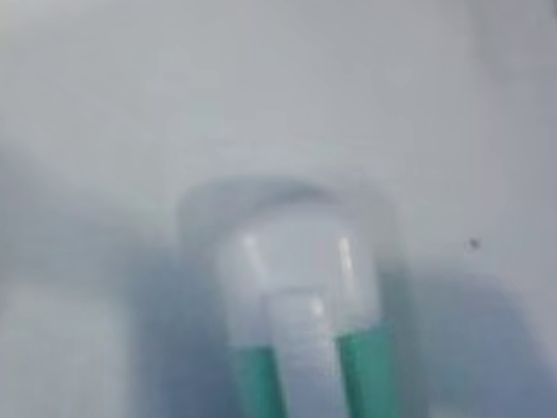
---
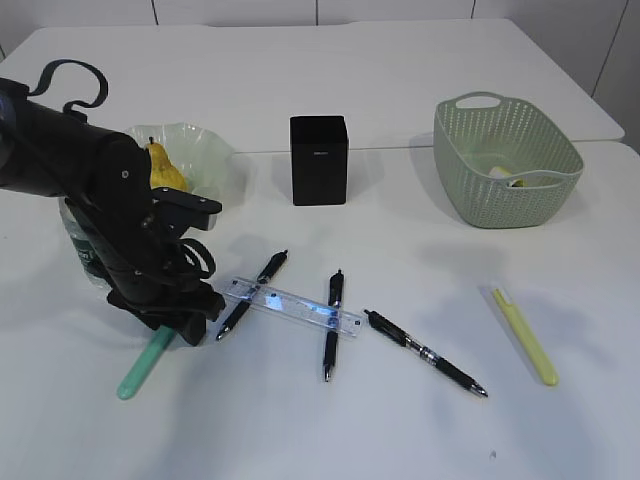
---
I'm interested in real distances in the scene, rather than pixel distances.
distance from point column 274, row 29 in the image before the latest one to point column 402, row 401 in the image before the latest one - 0.042 m.
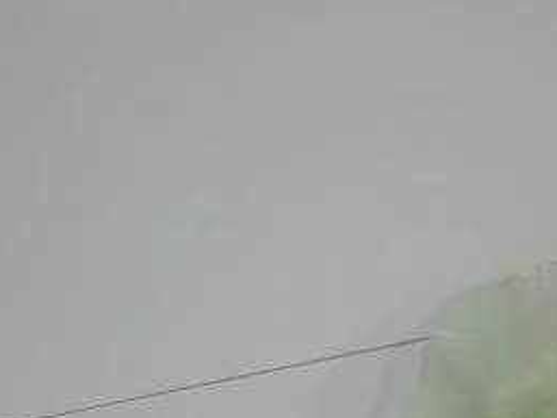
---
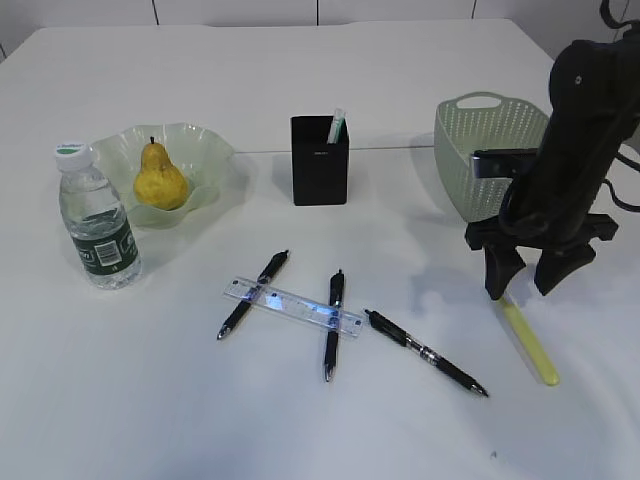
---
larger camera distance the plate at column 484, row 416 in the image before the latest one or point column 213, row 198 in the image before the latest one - Point column 213, row 198 in the image before the latest one.
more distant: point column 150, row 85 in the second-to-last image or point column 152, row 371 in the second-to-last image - Point column 150, row 85 in the second-to-last image.
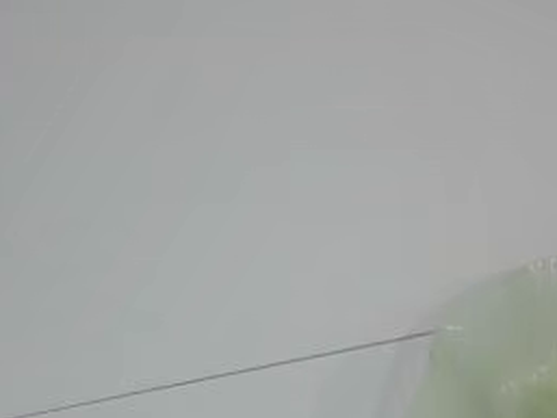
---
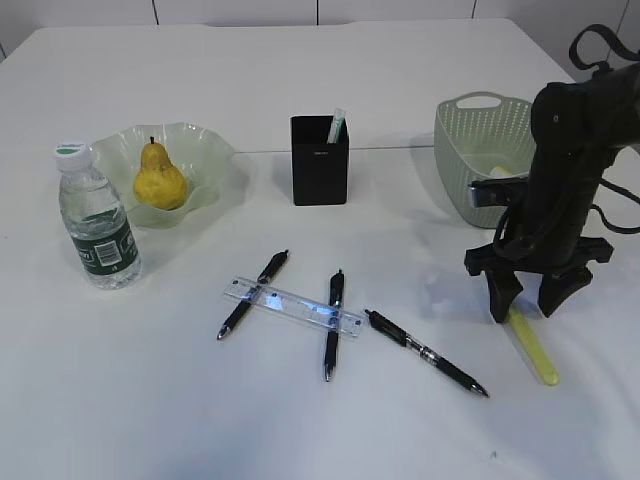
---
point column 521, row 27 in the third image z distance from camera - 0.863 m.
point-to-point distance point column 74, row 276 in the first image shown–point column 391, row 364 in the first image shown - 0.035 m.
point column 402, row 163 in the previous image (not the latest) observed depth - 0.799 m.
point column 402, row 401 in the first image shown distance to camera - 0.115 m.
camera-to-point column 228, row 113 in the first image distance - 0.111 m.
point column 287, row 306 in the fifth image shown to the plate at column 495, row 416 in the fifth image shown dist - 0.177 m.
